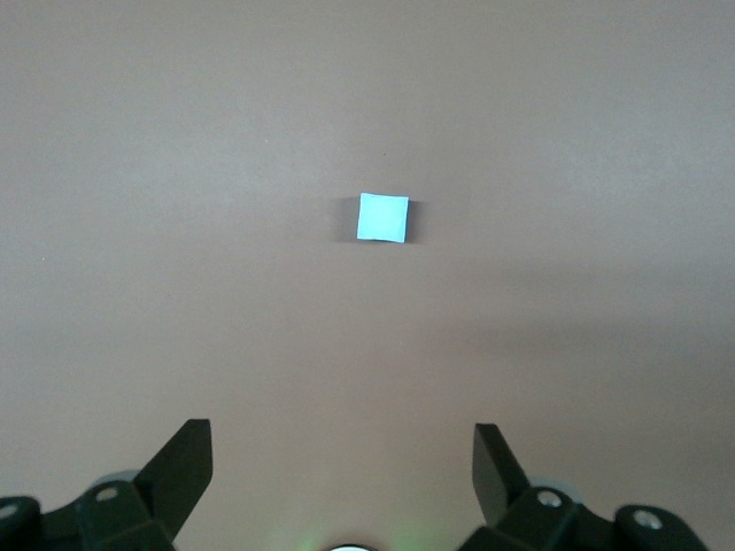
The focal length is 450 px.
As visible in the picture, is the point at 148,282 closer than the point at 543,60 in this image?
No

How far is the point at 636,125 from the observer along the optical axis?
596mm

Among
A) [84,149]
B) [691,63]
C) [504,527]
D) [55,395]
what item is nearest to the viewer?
[504,527]

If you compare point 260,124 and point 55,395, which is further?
point 55,395

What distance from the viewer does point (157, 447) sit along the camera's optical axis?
686mm

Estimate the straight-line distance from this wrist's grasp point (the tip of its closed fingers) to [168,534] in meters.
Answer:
0.087

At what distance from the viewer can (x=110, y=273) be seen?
65.3 cm

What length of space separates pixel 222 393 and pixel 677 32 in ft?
2.632

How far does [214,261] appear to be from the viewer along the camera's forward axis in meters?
0.644

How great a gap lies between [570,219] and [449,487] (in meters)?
0.433

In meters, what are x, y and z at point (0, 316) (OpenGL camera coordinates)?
(-0.561, -0.054, -0.668)

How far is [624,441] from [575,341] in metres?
0.170

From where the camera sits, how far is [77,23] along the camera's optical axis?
0.608 meters

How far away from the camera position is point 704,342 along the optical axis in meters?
0.629

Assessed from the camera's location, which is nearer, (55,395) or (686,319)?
(686,319)

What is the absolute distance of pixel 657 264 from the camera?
24.36 inches

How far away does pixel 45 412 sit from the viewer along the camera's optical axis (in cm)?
68.6

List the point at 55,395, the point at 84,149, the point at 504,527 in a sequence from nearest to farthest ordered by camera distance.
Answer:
the point at 504,527
the point at 84,149
the point at 55,395

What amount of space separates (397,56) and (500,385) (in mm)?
483

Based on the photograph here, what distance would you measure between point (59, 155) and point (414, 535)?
30.48 inches

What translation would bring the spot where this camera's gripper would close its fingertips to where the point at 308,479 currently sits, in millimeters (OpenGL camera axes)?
(-86, -244, -518)

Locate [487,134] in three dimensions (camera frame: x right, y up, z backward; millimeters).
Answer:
(159, 199, -606)

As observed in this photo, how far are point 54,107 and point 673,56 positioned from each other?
85.0 centimetres

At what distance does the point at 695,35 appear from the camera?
0.578 meters

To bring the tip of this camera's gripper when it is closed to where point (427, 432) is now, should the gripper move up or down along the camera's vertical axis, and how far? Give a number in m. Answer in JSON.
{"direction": "down", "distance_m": 0.164}

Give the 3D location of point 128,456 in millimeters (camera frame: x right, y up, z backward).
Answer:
(-380, -275, -690)

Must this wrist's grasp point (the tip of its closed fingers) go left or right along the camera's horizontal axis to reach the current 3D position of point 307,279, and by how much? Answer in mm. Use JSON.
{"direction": "left", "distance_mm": 82}
